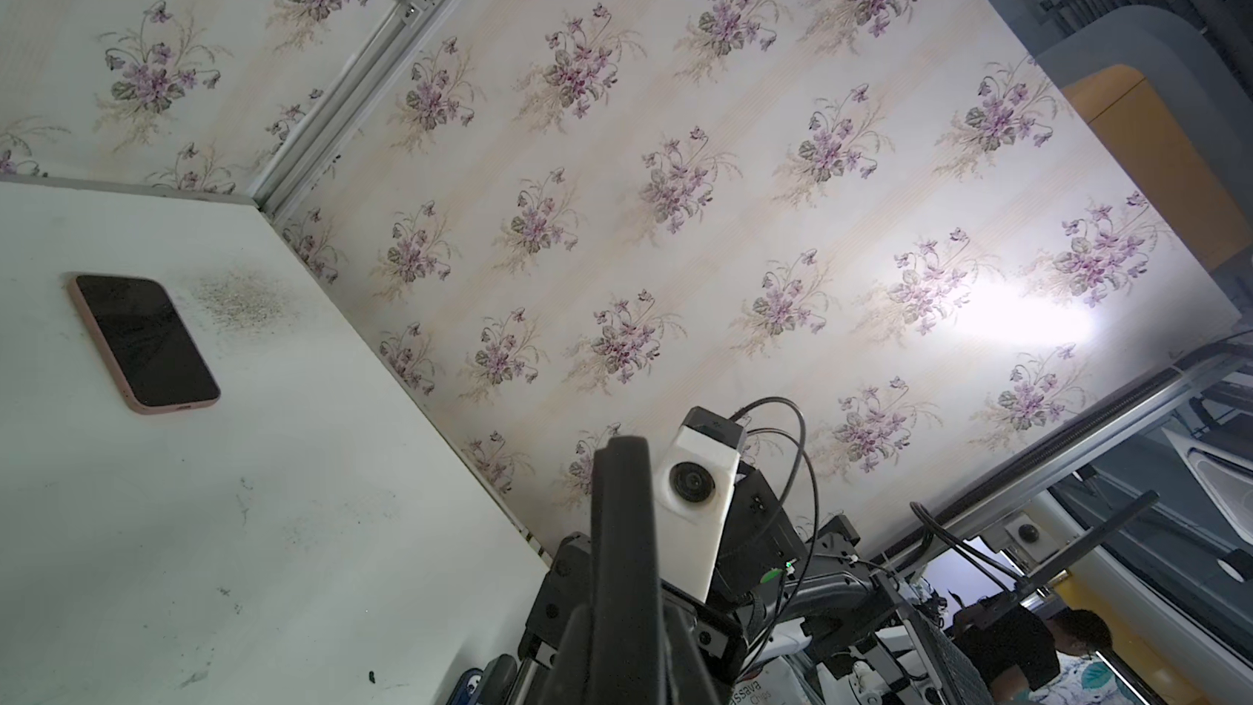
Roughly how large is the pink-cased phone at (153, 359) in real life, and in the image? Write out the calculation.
Real size ~ 15.6 cm
Edges: (106, 274), (181, 410)
Size in the image = sqrt((181 - 106)**2 + (410 - 274)**2) = 155 px
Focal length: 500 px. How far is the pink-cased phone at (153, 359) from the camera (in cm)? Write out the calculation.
Depth = focal length * real size / size in the image = 500 * 15.6 / 155 = 50.3 cm
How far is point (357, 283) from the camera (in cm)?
84.2
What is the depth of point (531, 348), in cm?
82.5
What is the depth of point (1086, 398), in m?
0.707
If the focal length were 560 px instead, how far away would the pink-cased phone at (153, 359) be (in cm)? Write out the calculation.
Depth = focal length * real size / size in the image = 560 * 15.6 / 155 = 56.4 cm
